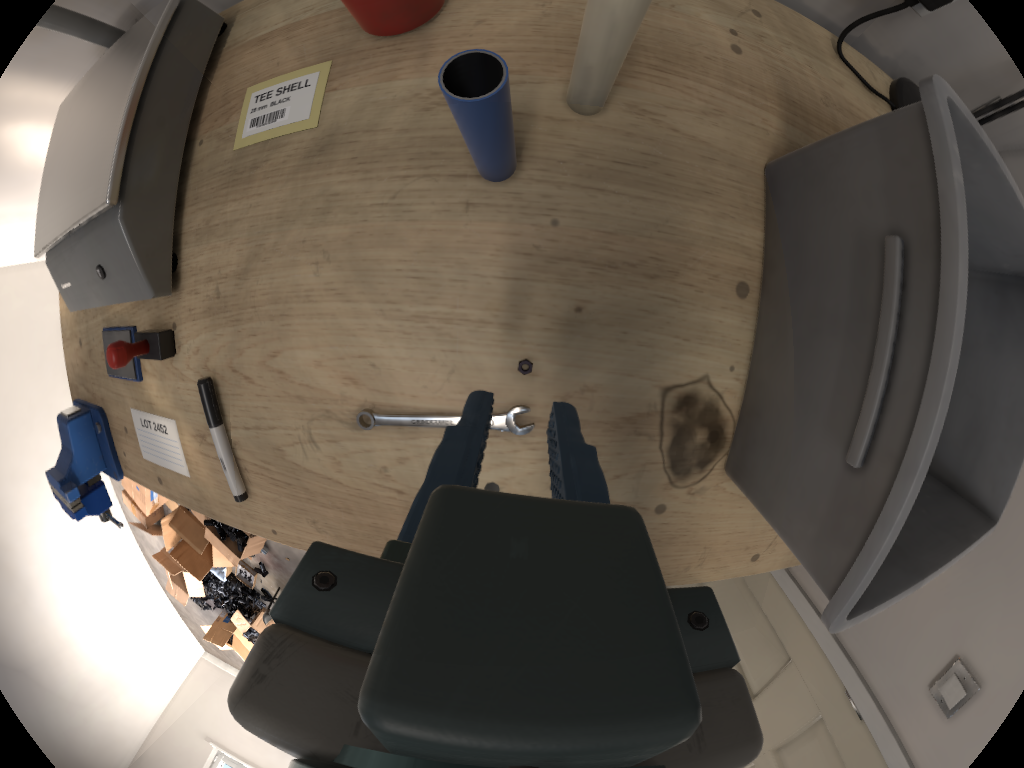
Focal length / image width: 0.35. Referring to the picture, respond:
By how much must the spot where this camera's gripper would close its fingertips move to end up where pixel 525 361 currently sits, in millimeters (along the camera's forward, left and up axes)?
(83, -5, 29)

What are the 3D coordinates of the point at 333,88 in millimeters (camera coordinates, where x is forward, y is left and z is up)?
(199, 147, 243)

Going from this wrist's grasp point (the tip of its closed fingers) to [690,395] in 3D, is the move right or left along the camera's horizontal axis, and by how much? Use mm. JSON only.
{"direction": "right", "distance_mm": 135}

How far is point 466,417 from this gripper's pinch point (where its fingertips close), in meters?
0.038

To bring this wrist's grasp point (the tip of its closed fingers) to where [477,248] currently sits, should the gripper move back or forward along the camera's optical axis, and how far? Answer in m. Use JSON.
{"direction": "forward", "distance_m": 0.068}

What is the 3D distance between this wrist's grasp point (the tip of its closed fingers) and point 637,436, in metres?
0.141

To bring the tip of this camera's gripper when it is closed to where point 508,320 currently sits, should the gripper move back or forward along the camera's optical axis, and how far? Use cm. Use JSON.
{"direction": "forward", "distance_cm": 8.1}

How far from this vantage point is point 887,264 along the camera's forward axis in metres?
0.099

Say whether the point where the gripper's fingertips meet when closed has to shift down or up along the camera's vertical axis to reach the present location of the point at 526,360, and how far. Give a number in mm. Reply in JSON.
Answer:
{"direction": "up", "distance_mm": 30}

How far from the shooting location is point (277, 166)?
8.57 inches

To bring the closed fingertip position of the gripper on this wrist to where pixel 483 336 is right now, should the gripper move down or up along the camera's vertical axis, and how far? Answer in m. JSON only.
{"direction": "up", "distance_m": 0.047}

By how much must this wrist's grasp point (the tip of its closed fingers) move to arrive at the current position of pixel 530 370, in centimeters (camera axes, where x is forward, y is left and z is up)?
(8.5, -0.9, 2.3)

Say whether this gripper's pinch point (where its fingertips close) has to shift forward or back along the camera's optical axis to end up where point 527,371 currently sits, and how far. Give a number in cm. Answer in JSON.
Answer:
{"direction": "forward", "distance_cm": 8.5}

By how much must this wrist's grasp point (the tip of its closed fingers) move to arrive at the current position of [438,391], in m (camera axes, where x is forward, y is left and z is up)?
(0.097, 0.059, 0.008)

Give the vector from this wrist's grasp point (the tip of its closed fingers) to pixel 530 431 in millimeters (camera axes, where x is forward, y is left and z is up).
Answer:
(98, -10, -22)

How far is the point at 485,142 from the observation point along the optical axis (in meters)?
0.150

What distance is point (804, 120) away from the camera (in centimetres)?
18.4
